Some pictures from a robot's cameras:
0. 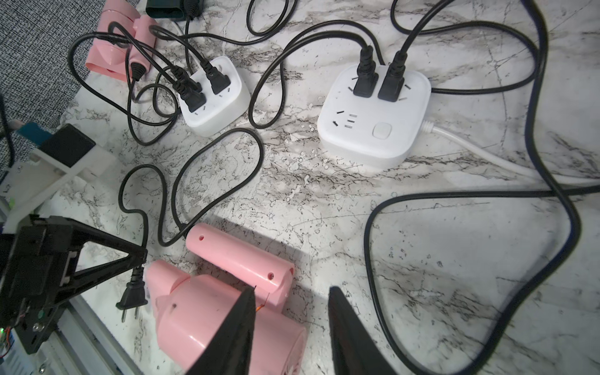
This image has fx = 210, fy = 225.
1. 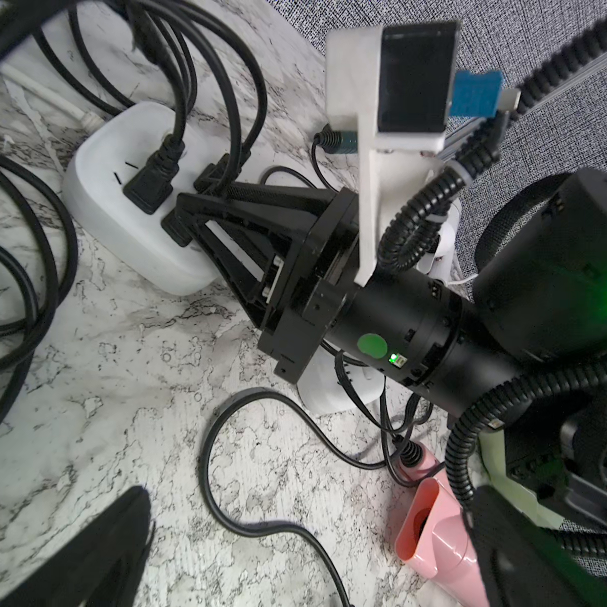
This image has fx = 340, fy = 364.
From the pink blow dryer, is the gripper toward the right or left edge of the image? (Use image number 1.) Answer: left
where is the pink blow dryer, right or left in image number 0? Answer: left
